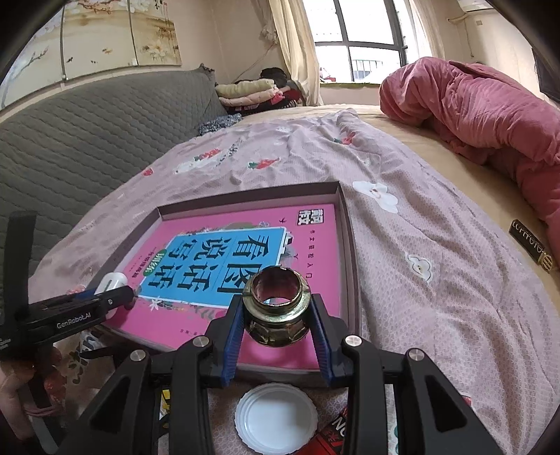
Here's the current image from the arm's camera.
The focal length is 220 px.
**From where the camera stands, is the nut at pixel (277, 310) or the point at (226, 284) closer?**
That would be the nut at pixel (277, 310).

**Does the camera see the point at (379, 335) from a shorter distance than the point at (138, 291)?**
Yes

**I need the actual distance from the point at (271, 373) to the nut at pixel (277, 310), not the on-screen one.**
roughly 3.9 cm

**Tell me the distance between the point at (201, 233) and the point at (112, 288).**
Somewhere around 14.3 cm.

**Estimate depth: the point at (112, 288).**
Close to 17.2 cm.

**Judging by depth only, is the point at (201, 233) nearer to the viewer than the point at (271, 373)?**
No

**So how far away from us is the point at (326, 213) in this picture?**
The camera is 25.6 cm from the point at (326, 213).

